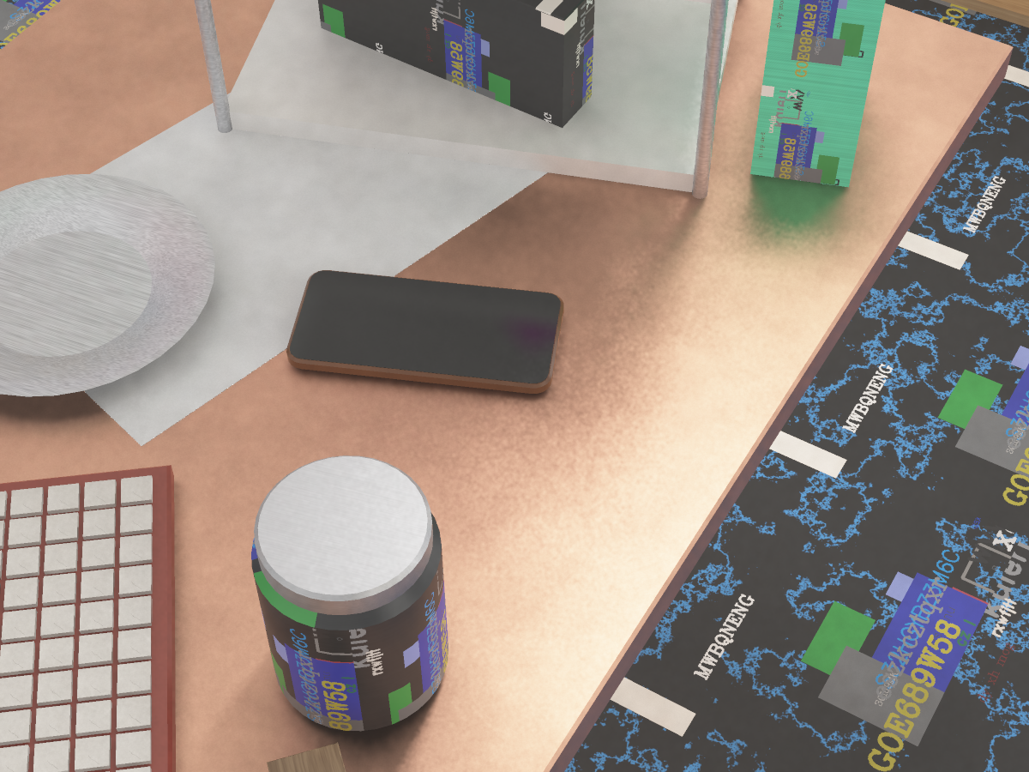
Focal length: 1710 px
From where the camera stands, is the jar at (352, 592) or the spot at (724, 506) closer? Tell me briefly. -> Closer: the jar at (352, 592)
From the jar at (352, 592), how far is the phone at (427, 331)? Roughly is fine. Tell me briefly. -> Around 27 centimetres, point to point.
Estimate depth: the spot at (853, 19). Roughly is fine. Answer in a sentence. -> I'd estimate 97 centimetres.
